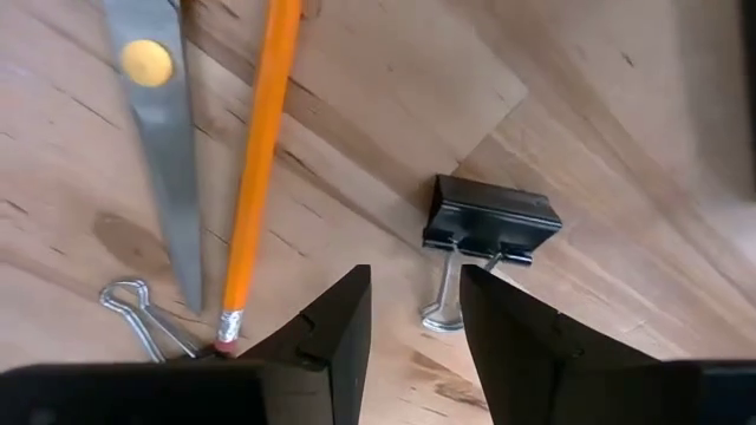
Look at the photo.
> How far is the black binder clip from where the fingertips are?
0.025 m
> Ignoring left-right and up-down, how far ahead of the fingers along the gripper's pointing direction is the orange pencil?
0.005 m
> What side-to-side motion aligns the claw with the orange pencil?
left 0.048 m
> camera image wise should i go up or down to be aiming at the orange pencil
up
